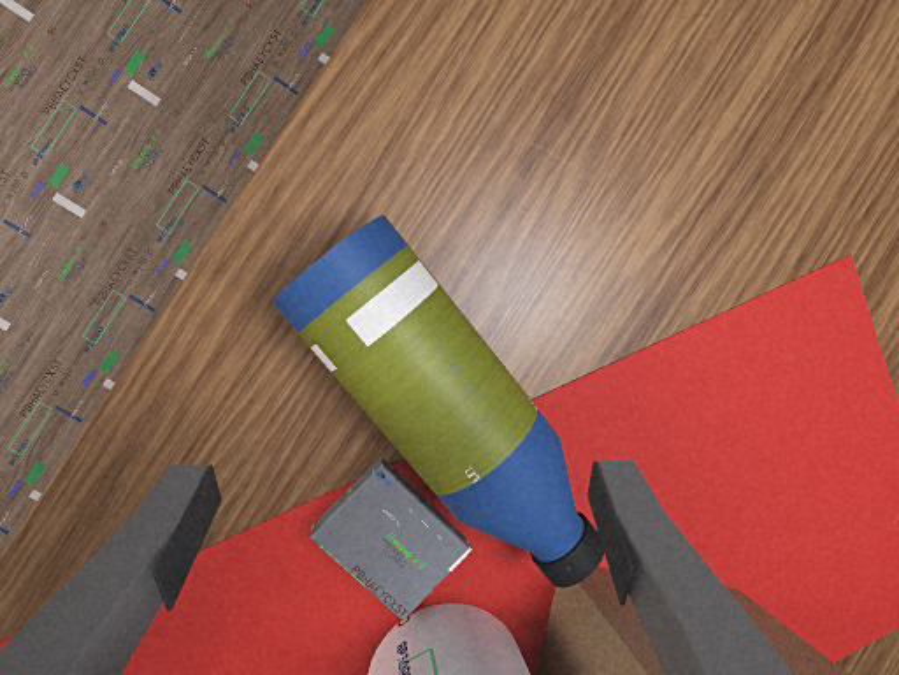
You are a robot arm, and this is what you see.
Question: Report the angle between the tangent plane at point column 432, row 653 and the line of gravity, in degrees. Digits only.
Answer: 0

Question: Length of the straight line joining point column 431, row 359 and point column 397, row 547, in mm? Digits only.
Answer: 97

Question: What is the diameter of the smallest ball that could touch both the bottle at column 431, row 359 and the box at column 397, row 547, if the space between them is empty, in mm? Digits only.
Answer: 10

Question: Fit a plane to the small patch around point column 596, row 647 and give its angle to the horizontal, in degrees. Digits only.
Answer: 90

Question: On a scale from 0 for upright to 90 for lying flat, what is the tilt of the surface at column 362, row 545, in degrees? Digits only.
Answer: 90

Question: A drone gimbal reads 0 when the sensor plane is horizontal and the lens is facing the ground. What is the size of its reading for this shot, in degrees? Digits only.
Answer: 10

